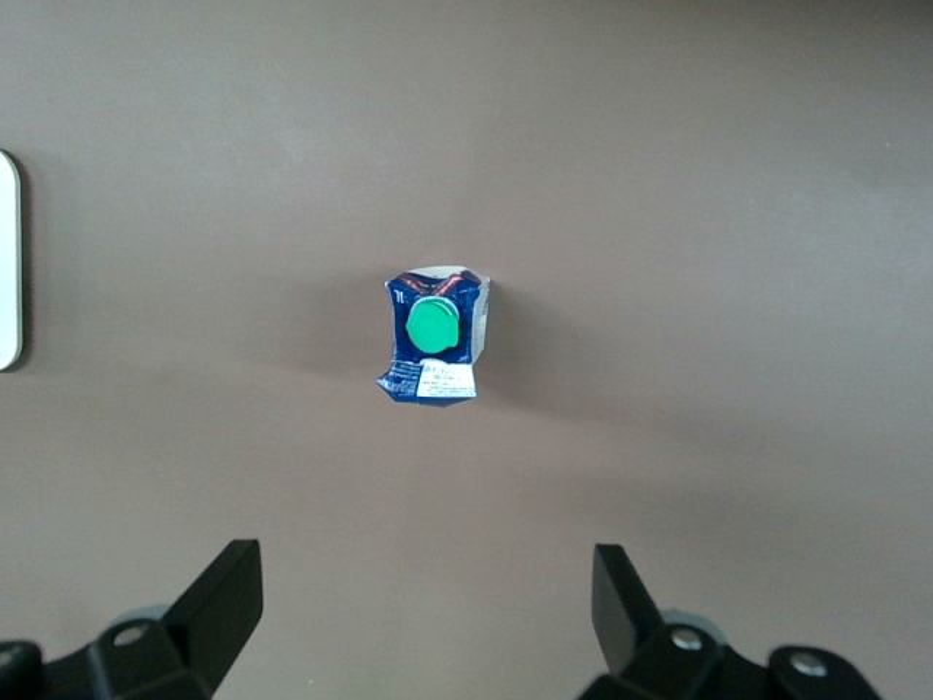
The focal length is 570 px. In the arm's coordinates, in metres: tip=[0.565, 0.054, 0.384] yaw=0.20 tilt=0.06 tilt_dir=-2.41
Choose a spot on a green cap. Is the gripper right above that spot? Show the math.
Green cap: pixel (432, 324)
Spot straight below the gripper: (477, 355)
Gap right in the image ≈ -0.019 m
Gap up in the image ≈ 0.050 m
Image right, in the arm's axes = (cos(yaw), sin(yaw)) = (cos(0.20), sin(0.20)) = (0.980, 0.199)
Image up, in the arm's axes = (-sin(yaw), cos(yaw)) = (-0.199, 0.980)
Move = gap right × image right + gap up × image up = -0.019 × (0.980, 0.199) + 0.050 × (-0.199, 0.980) = (-0.029, 0.045) m
Target = tip + move = (0.565, 0.054) + (-0.029, 0.045) = (0.536, 0.099) m
Length of the move = √((-0.029)² + 0.045²) = 0.054 m
Lined up (within 0.02 m)? 0.054 ≥ 0.02, so no
